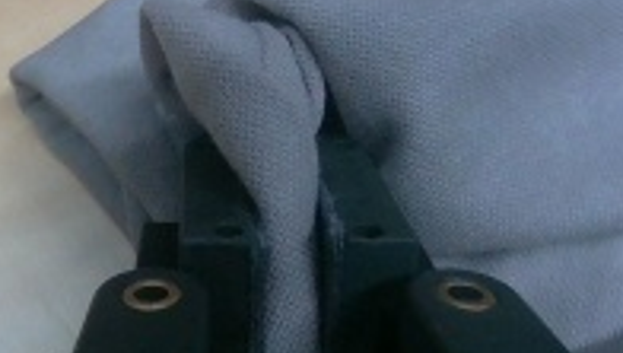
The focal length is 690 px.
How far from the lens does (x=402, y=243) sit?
0.079 m

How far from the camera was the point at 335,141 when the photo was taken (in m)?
0.098

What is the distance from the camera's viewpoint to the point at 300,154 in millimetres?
88

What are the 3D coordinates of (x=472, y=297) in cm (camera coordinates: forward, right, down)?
(7.6, 1.6, 1.3)

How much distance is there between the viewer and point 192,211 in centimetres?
8.1

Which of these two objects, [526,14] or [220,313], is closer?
[220,313]

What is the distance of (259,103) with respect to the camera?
0.088 metres

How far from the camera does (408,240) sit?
7.9 centimetres

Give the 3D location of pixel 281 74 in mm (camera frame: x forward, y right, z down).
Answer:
(95, -4, -14)

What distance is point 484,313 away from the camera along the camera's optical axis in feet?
0.238

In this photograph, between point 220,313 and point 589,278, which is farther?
point 589,278

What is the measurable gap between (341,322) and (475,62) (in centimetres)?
4.0

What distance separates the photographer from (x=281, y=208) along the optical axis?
0.086m

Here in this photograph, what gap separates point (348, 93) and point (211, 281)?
3.4cm

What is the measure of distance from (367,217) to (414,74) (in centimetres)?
2.3

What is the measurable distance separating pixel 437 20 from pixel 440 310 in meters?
0.043

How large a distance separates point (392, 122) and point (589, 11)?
32 millimetres

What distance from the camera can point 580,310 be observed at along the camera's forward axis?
0.323 ft

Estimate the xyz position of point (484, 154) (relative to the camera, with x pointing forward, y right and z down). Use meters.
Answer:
(0.096, 0.022, -0.003)

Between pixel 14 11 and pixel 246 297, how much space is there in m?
0.090
